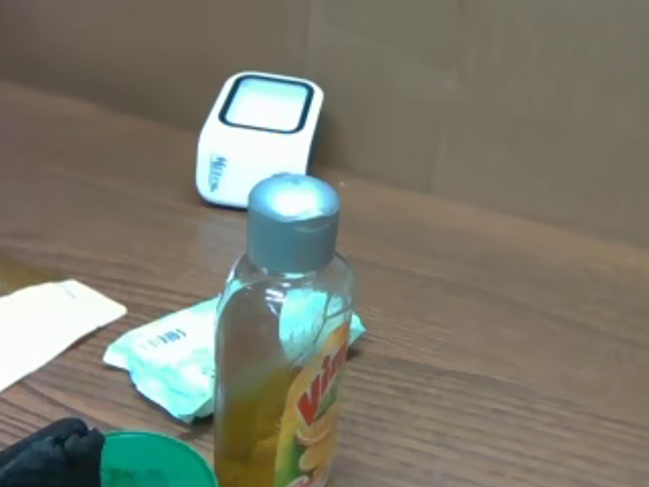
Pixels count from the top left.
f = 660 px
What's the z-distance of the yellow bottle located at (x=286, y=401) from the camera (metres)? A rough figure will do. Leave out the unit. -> 0.24
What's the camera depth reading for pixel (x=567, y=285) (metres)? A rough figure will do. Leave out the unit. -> 0.50
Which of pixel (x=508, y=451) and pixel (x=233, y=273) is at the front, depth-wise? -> pixel (x=233, y=273)
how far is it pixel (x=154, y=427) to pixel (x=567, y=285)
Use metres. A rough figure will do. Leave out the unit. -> 0.32
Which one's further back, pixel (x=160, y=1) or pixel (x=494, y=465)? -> pixel (x=160, y=1)
